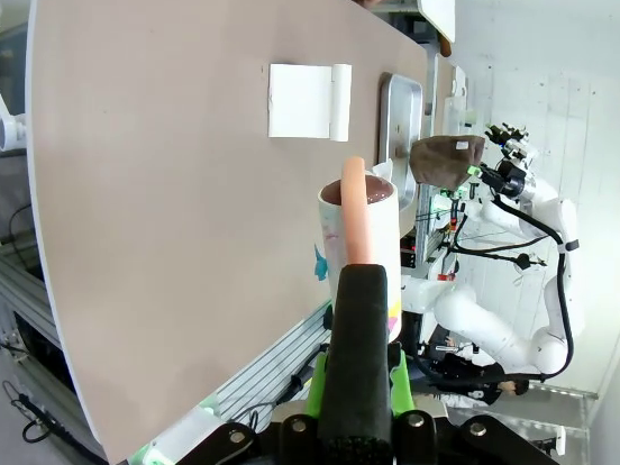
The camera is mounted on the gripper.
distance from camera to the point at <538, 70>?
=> ~3.07 metres
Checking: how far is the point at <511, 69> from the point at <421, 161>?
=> ~2.91 metres
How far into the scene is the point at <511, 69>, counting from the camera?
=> ~3.20 metres
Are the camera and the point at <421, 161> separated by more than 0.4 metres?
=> yes
